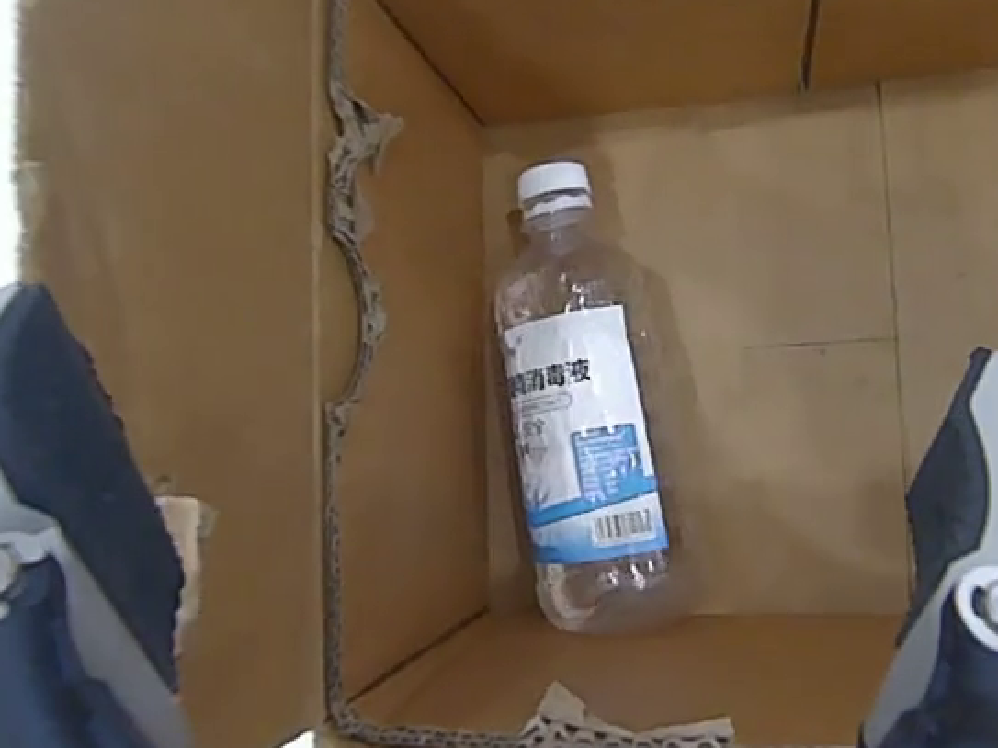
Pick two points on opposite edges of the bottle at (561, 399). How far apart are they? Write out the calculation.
Actual span ≈ 5.6 cm
Edge pixels: (510, 407), (654, 387)
Apparent span = √((654 − 510)² + (407 − 387)²) = 145 px
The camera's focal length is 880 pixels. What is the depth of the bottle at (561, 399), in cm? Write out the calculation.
Distance from the camera = focal length × actual span ÷ apparent span = 880 × 5.6 ÷ 145 = 34.0 cm
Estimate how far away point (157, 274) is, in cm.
18.7
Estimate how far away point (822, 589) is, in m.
0.354
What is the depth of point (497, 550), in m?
0.375
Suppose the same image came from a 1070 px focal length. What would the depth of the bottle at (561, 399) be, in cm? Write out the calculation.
Distance from the camera = focal length × actual span ÷ apparent span = 1070 × 5.6 ÷ 145 = 41.3 cm
